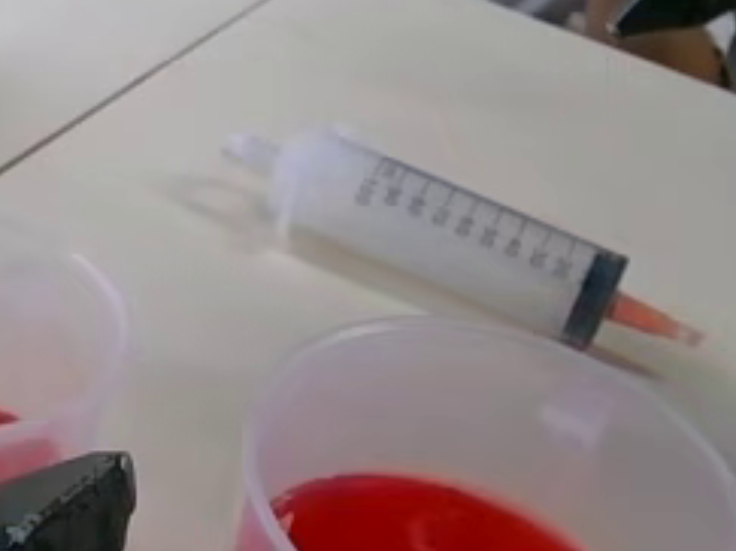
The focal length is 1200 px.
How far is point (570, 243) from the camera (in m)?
0.438
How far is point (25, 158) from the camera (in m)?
0.455
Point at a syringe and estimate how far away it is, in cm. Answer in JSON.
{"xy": [349, 195], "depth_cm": 44.7}
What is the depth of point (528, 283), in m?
0.444
